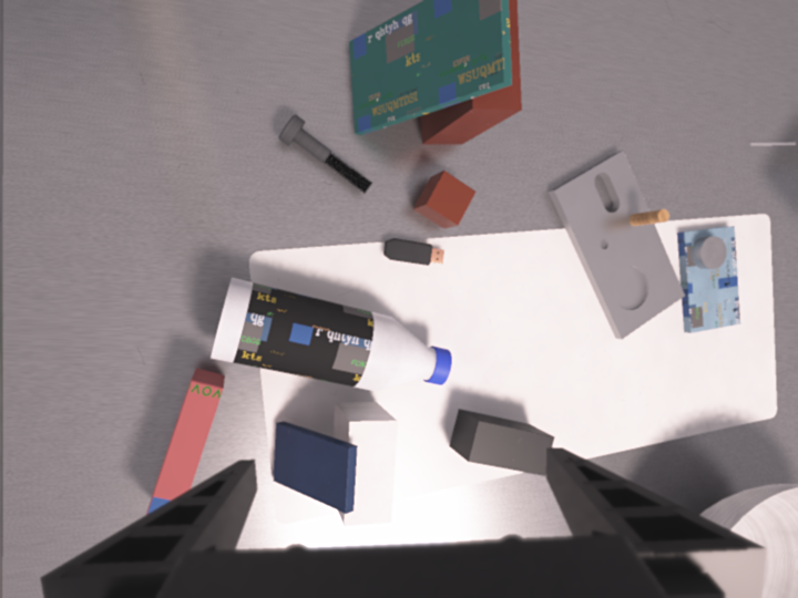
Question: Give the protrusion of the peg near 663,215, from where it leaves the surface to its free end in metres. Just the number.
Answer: 0.04

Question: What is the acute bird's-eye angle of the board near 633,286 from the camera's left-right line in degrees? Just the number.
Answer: 61

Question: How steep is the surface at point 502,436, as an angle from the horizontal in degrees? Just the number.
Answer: 0

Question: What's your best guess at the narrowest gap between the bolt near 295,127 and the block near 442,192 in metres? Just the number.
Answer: 0.04

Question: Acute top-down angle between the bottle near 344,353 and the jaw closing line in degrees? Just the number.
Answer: 17

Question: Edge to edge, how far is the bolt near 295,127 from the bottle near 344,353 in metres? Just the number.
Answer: 0.09

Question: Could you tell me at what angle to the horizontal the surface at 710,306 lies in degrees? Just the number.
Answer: 0

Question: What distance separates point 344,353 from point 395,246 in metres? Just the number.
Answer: 0.11

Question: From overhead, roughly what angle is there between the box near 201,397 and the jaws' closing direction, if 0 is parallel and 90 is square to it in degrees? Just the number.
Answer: 69

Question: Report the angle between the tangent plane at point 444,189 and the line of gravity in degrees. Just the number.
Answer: 90

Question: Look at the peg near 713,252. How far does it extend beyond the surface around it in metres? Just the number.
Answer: 0.01

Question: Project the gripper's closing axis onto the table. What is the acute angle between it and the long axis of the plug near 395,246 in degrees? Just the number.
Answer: 10

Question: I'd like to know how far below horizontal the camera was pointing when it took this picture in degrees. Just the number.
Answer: 73

